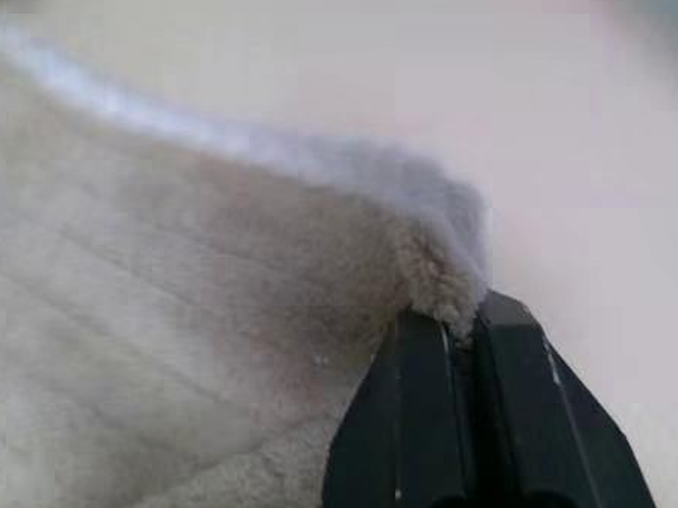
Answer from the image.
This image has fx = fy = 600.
### The surface at (131,438) — depth in mm? No need to be exact.
I'd say 96 mm.

### dist the surface at (131,438) to the surface at (367,434) in mm? No need to be exact.
approx 48 mm

### Could you figure out which of the surface at (22,247) and the surface at (475,396) is farther away?
The surface at (22,247) is more distant.

### Guess how far the surface at (192,507) is from the lens. Give it in mm. No need to be exact.
Estimated at 85 mm.

### From the camera, how far is the surface at (367,434) in mm? No need to be exact.
About 65 mm from the camera.

### Distance of the surface at (324,309) from the lens in mm? No need to be exact.
Close to 102 mm.

